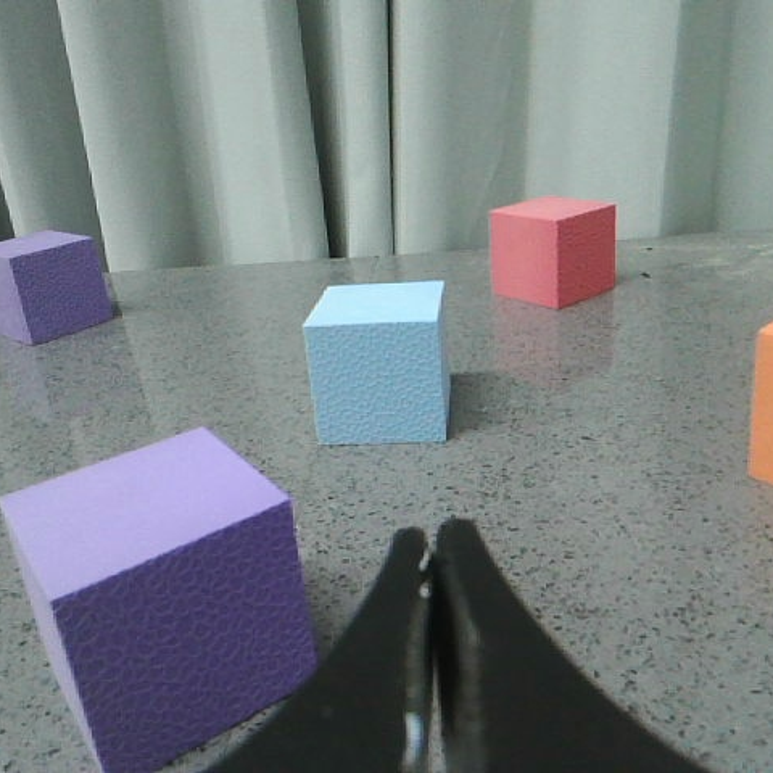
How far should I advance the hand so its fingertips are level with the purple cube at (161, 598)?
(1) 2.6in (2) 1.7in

(1) 2.6in

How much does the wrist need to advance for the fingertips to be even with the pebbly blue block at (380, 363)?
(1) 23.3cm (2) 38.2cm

(1) 23.3cm

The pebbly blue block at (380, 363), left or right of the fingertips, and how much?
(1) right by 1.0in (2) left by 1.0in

(2) left by 1.0in

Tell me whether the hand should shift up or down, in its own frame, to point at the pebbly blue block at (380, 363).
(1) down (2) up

(1) down

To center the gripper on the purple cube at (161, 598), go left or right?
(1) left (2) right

(1) left

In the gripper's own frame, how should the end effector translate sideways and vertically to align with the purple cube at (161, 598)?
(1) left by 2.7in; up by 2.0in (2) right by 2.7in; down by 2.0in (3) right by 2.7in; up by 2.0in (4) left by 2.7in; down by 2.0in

(4) left by 2.7in; down by 2.0in

